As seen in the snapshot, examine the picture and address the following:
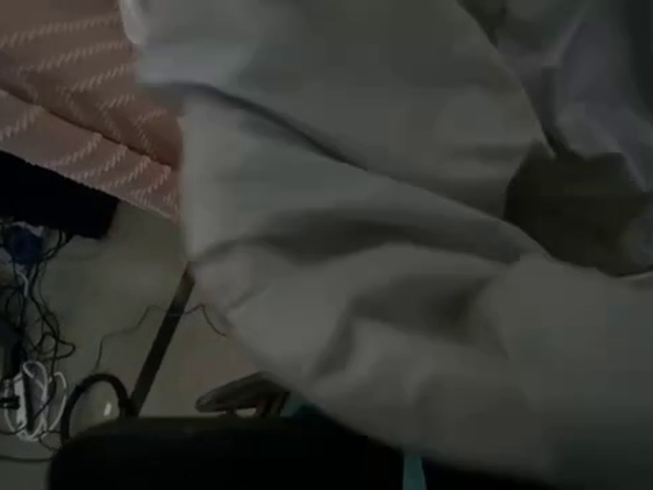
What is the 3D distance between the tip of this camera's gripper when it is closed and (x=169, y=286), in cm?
153.7

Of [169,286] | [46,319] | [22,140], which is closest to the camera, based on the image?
[22,140]

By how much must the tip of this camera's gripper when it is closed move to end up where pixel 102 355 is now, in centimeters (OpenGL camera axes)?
(-80.5, -37.2, -151.6)

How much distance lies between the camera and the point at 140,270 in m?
1.637

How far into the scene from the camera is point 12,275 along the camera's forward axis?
2.047 m

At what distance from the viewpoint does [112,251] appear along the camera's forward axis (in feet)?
5.763

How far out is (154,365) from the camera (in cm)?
148.1

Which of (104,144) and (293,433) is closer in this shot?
(293,433)

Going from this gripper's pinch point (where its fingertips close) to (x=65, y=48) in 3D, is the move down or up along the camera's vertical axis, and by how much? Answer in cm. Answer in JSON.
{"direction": "up", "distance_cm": 31.7}

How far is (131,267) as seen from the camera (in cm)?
167.3

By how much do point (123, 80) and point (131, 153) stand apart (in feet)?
0.396

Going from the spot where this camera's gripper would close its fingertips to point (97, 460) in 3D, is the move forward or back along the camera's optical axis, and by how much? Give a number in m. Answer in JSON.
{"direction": "back", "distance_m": 0.070}

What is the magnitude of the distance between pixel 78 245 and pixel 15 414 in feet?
2.186

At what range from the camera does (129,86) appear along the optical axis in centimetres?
77.6

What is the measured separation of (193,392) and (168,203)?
707 millimetres

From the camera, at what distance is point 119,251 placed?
1731 mm

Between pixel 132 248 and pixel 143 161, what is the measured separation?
0.958m

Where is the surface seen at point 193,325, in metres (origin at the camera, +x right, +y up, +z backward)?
(-0.415, -0.256, -1.433)

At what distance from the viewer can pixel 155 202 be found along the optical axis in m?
0.889

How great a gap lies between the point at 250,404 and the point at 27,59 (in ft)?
2.024

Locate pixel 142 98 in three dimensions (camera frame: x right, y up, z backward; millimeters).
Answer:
(-315, 252, -792)

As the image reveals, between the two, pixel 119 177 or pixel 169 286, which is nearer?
pixel 119 177

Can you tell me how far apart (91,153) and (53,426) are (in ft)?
4.304

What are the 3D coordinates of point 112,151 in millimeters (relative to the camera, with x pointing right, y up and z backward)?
(-362, 159, -787)

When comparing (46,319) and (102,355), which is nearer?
(102,355)

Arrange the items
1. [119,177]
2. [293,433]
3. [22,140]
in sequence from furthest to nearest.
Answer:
1. [119,177]
2. [22,140]
3. [293,433]

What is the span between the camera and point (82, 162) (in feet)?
2.493
